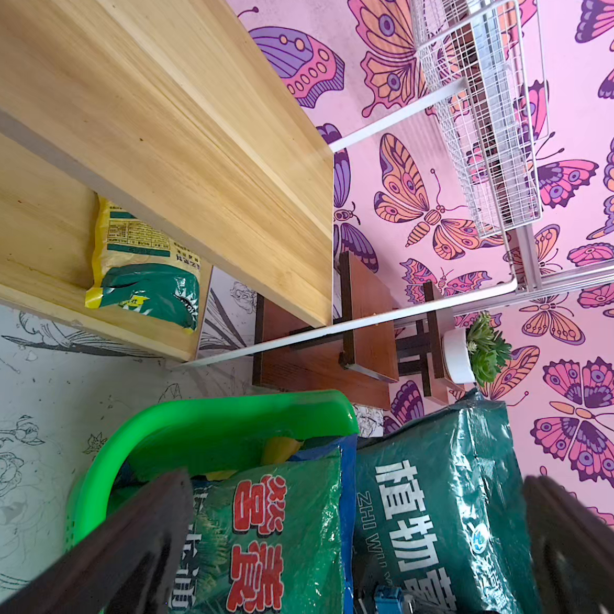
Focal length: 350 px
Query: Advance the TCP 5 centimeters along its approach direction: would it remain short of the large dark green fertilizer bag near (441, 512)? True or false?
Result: True
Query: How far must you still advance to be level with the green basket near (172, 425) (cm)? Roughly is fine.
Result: The green basket near (172, 425) is 15 centimeters ahead.
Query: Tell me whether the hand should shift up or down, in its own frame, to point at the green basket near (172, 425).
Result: In the gripper's own frame, pointing straight at the green basket near (172, 425) requires the gripper to move down.
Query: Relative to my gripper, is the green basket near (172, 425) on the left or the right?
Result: Left.
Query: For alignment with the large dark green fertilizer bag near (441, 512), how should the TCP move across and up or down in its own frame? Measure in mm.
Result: The gripper should go 60 millimeters right and 155 millimeters down.
